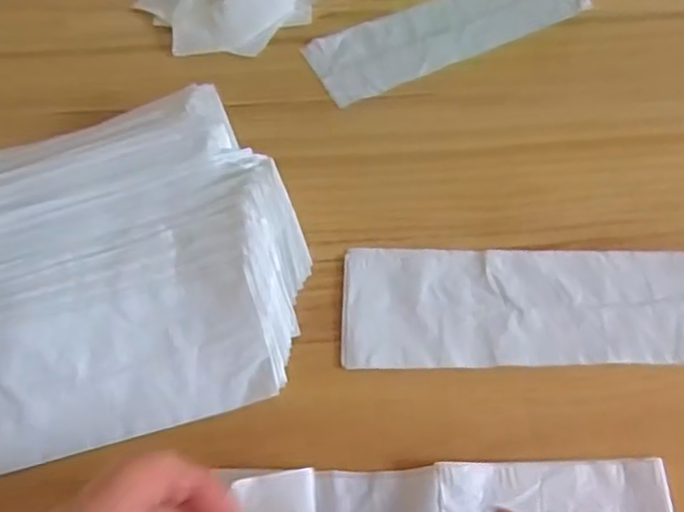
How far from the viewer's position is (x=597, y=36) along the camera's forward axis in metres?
0.564

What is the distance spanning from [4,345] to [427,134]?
312mm

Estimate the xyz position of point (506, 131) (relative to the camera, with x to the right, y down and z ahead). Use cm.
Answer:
(12.6, -9.5, 52.4)

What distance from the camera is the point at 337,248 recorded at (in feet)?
1.550

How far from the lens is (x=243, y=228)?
42.9 centimetres

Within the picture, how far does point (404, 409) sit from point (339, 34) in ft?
1.067

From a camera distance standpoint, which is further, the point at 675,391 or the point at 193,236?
the point at 193,236

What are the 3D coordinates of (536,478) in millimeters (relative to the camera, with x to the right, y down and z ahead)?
(107, 123, 371)

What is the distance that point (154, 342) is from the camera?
42.7 centimetres

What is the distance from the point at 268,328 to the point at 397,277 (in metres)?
0.089

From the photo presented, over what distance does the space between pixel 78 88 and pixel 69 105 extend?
1.8 cm

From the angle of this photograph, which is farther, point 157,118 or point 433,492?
point 157,118

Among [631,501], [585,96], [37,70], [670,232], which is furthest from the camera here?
[37,70]

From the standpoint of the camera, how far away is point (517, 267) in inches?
17.70

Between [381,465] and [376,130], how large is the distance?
25.5cm

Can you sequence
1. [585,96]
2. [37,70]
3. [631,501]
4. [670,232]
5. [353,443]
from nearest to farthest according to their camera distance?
1. [631,501]
2. [353,443]
3. [670,232]
4. [585,96]
5. [37,70]

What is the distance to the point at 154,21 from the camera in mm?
608

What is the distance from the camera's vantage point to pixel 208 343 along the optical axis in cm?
42.7

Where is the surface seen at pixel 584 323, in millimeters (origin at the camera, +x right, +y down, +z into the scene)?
(153, 43, 423)

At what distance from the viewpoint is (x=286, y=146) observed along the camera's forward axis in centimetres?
53.3

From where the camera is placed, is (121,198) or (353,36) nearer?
(121,198)

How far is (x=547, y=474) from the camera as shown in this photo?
37.1 cm

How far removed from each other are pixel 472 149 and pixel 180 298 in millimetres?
237
